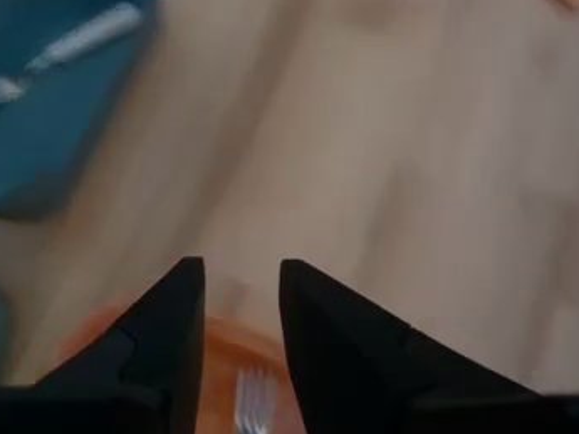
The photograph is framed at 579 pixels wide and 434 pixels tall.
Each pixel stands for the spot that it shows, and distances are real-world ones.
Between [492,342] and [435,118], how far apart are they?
177 millimetres

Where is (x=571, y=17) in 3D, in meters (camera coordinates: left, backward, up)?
(-0.235, -0.495, 0.170)

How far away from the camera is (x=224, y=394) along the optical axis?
15.27 inches

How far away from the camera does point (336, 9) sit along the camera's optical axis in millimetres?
480

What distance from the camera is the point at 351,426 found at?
7.5cm

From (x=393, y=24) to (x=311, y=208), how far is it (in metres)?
0.182

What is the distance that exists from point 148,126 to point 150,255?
0.359 feet

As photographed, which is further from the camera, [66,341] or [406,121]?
[406,121]

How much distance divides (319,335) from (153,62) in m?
0.417

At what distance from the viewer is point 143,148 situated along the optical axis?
0.434 meters

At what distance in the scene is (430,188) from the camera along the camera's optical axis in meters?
0.445

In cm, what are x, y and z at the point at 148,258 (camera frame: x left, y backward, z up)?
(10.9, -41.2, -3.3)

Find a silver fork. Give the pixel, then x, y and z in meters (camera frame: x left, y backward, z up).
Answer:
[42,56], at (0.215, -0.443, 0.141)

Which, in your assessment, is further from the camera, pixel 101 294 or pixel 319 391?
pixel 101 294

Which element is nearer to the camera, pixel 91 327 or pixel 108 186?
pixel 91 327

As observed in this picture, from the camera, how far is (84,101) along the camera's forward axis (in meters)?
0.436

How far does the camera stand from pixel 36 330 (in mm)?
390

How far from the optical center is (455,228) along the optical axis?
0.439 metres
